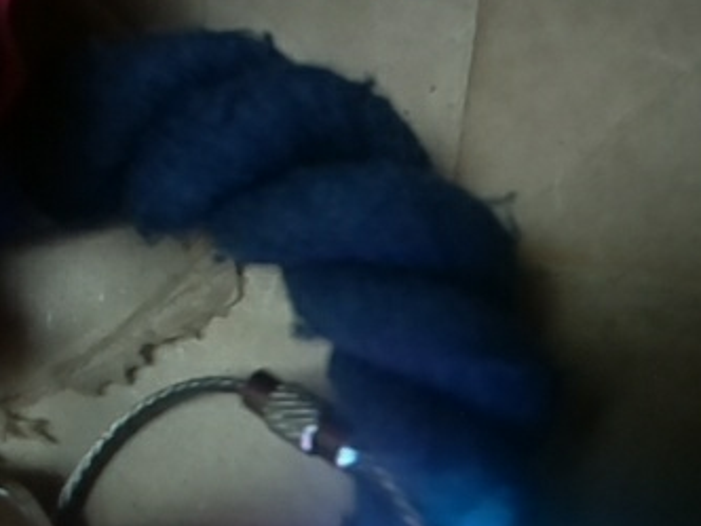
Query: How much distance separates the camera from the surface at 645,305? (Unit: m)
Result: Close to 0.067 metres.
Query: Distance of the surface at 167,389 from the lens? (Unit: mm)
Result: 71 millimetres.
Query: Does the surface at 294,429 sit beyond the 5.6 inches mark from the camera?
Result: No
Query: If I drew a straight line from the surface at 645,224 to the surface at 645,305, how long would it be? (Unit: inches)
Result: 0.3 inches or so.
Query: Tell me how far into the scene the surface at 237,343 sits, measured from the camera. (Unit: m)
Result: Maybe 0.071 metres.
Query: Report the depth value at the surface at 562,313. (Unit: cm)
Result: Roughly 6.7 centimetres from the viewpoint.
